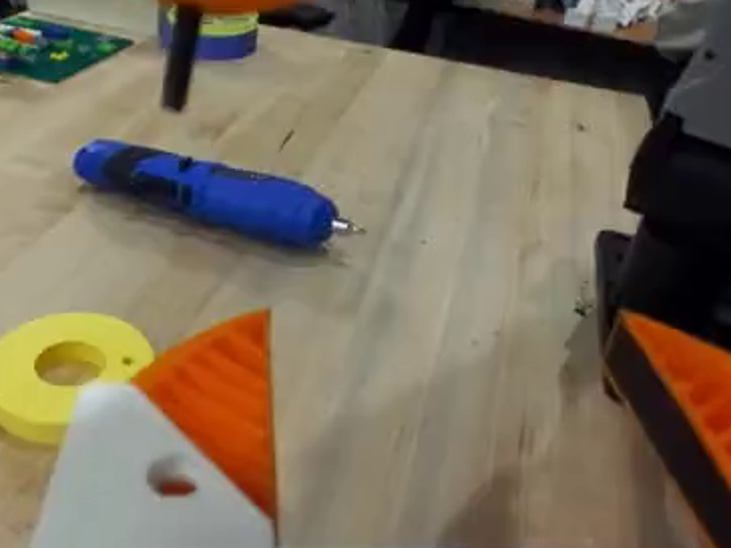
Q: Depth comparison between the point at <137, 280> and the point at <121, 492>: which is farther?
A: The point at <137, 280> is further away.
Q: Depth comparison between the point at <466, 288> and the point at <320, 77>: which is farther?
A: The point at <320, 77> is further away.
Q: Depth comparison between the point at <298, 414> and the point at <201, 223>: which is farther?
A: The point at <201, 223> is further away.
